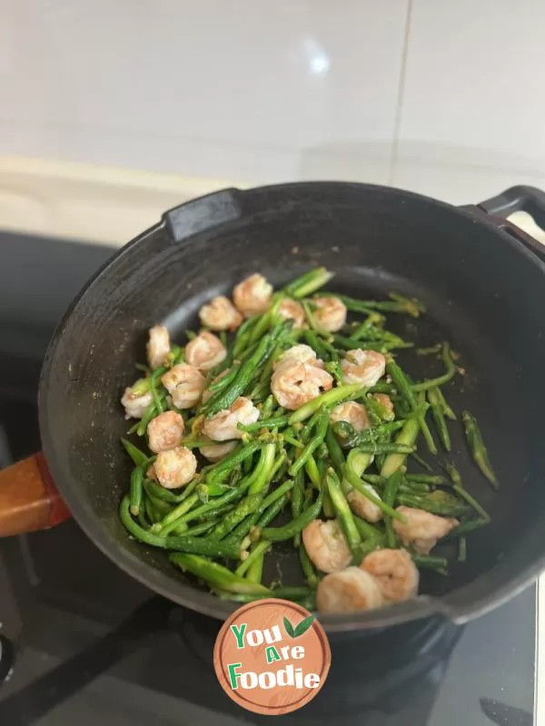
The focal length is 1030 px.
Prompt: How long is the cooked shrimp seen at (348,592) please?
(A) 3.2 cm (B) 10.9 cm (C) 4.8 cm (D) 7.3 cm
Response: A

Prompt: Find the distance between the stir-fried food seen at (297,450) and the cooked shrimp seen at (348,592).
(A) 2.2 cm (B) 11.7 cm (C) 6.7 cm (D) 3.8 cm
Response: B

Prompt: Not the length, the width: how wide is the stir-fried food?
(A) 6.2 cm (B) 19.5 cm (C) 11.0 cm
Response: B

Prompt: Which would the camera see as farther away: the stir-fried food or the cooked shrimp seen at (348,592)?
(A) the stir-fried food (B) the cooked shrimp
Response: A

